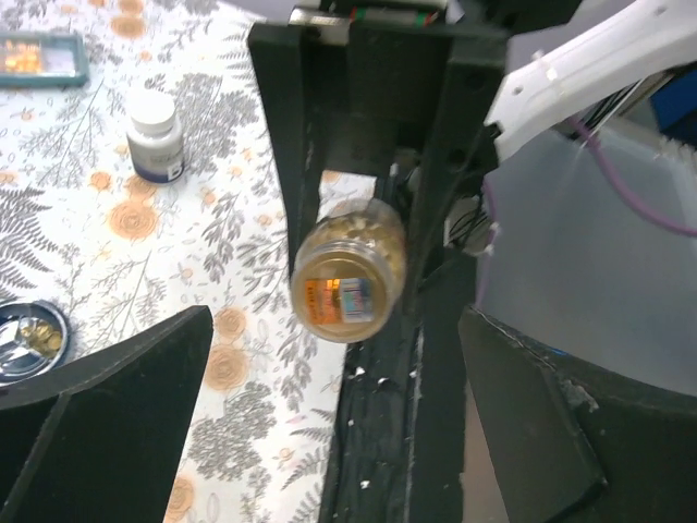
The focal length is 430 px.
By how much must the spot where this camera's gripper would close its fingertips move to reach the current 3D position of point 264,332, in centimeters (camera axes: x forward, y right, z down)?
(25.4, -7.0, 4.6)

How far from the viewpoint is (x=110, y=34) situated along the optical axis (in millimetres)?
511

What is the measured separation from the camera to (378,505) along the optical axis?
366 mm

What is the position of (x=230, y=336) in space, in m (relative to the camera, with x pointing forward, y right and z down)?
(0.393, -0.101, 0.065)

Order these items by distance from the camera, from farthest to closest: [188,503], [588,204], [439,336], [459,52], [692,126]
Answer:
[692,126]
[588,204]
[439,336]
[188,503]
[459,52]

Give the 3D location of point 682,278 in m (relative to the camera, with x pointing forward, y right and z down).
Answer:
(0.611, 0.496, 0.019)

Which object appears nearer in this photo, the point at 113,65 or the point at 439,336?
the point at 439,336

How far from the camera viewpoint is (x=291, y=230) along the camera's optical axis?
20.3cm

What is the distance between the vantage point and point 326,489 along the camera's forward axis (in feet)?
1.181

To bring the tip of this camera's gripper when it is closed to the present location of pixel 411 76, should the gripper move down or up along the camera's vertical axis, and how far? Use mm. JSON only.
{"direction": "up", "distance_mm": 96}

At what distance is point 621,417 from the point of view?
66 millimetres

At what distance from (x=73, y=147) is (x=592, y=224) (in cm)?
66.1

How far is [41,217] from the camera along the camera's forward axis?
0.392 meters

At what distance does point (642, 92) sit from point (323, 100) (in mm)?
642

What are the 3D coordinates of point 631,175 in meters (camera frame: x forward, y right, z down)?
(0.686, 0.473, -0.145)

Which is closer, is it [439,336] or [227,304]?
[227,304]

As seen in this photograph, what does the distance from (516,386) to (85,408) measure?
3.68 inches

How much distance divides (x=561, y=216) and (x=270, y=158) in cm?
40.7

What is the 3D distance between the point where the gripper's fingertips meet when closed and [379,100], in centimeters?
10.2

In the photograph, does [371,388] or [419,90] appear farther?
[371,388]

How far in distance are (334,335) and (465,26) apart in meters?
0.127

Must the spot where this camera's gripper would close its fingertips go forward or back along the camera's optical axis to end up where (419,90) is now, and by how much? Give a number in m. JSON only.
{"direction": "forward", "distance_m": 0.032}

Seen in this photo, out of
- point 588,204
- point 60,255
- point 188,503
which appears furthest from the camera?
point 588,204

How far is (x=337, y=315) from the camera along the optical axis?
165mm

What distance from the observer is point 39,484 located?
0.065m

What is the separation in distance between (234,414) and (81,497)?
306 millimetres

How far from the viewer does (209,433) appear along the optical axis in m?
0.353
